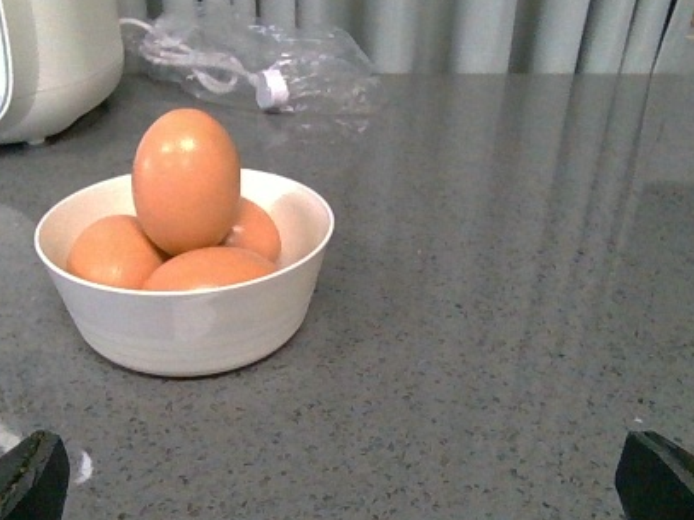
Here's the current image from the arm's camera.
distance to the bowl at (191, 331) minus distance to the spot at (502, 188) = -207mm
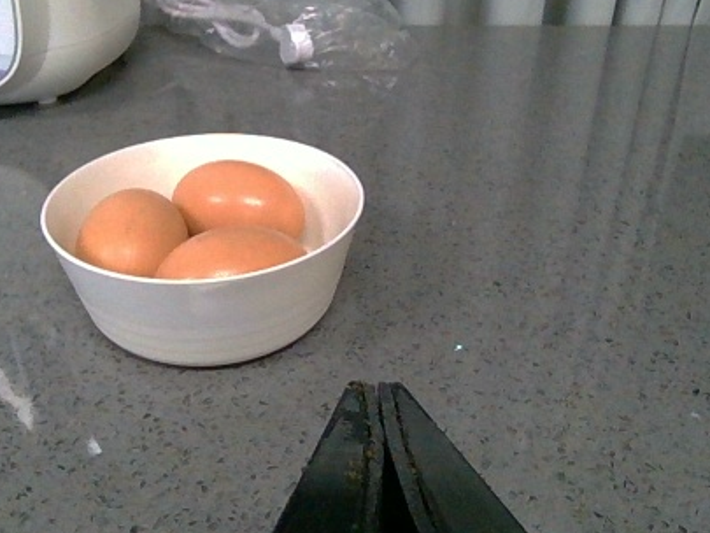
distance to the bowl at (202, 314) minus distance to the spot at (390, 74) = -327mm
